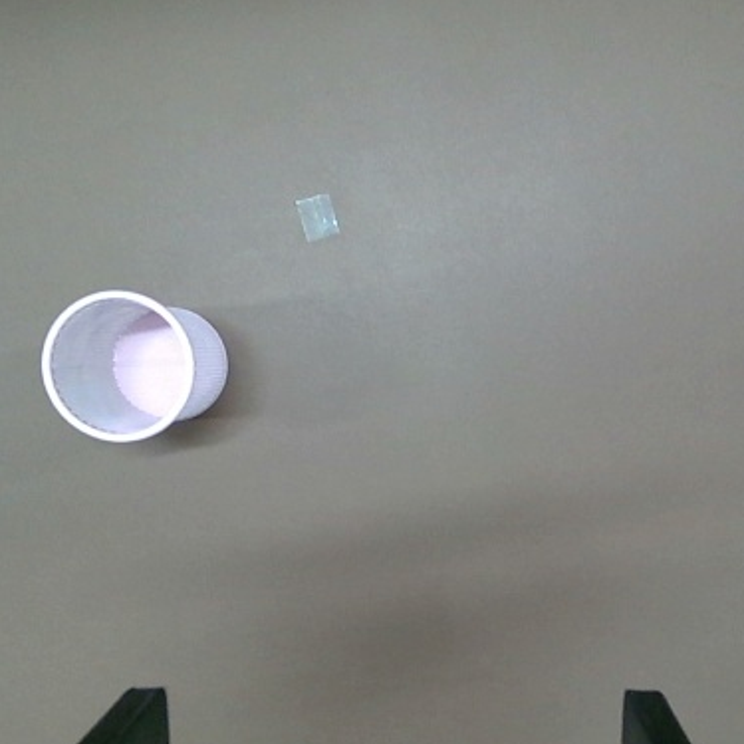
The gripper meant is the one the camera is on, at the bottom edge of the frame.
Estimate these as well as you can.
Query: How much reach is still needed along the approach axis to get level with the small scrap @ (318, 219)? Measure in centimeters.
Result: around 38.4 cm
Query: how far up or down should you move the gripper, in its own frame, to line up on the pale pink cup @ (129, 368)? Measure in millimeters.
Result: up: 64 mm
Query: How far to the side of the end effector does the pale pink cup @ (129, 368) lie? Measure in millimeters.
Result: left: 207 mm
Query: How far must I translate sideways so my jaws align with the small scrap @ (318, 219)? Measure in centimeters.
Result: left: 7.9 cm
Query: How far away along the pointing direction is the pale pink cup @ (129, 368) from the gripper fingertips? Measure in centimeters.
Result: around 36.7 cm
